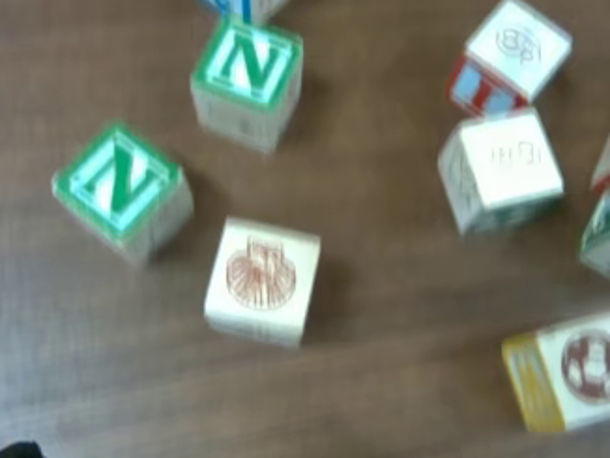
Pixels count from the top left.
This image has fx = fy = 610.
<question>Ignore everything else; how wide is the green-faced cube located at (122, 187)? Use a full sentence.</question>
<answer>The real-world width of the green-faced cube located at (122, 187) is close to 0.039 m.</answer>
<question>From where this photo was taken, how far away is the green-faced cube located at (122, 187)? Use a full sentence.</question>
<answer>From the viewpoint of this photo, the green-faced cube located at (122, 187) is 0.186 m away.</answer>
